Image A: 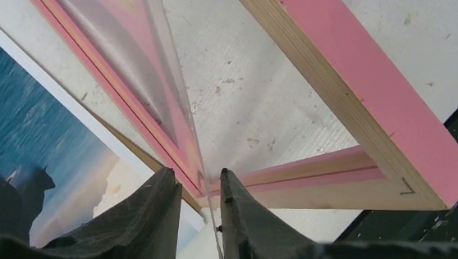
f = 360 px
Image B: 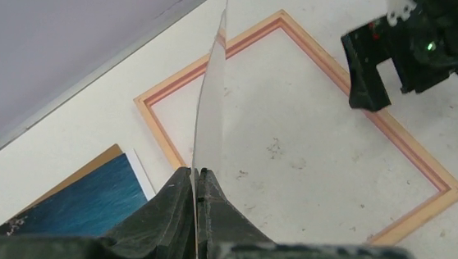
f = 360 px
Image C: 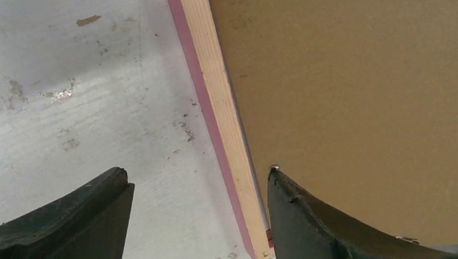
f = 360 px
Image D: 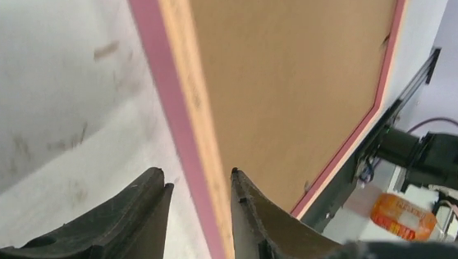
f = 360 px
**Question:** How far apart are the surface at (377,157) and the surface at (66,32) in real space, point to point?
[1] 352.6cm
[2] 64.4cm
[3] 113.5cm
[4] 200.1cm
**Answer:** 2

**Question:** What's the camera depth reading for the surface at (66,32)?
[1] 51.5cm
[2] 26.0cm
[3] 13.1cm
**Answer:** 3

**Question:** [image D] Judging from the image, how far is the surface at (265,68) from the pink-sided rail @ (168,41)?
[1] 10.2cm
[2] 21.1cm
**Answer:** 1

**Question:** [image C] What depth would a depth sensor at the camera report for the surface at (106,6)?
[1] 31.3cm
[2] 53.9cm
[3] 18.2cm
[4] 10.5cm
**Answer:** 3

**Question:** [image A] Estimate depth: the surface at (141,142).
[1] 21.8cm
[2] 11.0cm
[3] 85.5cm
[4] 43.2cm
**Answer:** 4

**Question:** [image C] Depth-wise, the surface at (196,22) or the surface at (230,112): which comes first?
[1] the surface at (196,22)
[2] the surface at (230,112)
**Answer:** 1

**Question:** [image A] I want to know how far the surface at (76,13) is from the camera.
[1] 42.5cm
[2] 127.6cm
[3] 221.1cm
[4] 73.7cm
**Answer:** 1

